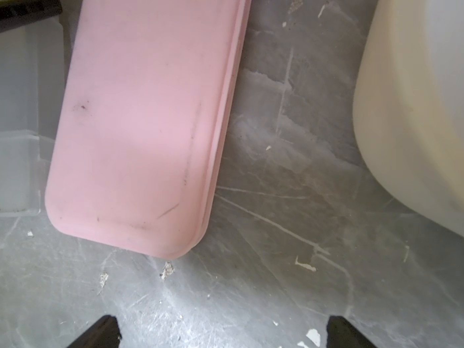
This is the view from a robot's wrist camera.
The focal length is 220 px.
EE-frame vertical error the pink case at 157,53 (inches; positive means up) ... 3.9
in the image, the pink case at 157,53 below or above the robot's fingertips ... above
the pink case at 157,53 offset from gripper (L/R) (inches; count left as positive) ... 1.3
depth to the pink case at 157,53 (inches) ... 4.7
